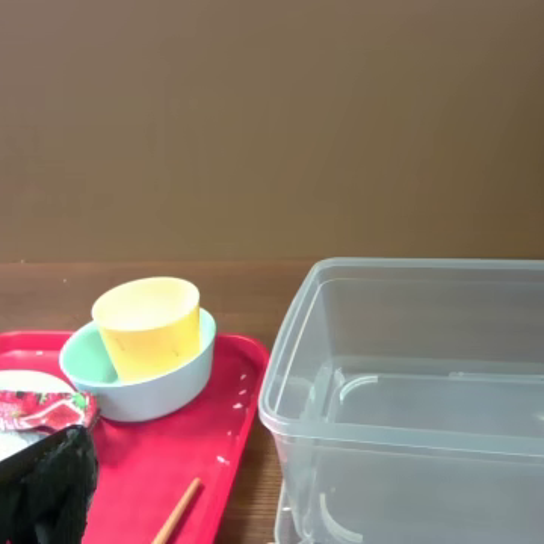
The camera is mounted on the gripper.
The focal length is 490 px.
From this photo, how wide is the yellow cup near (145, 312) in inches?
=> 2.8 inches.
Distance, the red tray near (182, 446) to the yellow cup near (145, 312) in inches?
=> 3.9 inches.
